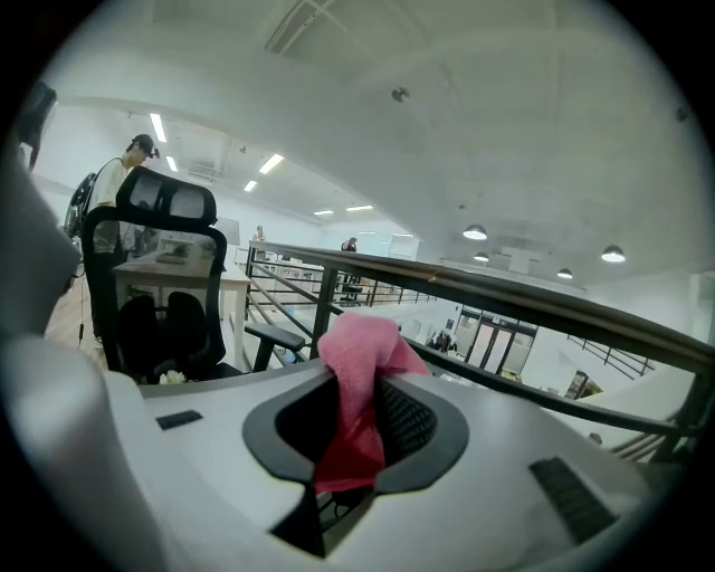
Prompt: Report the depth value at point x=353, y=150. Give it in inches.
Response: around 88 in

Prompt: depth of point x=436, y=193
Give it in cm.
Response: around 423 cm

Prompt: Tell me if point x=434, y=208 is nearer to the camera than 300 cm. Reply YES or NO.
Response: NO

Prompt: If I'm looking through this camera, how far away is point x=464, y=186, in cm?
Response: around 350 cm

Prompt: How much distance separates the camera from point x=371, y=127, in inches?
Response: around 87 in

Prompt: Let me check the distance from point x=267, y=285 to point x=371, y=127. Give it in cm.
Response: around 306 cm

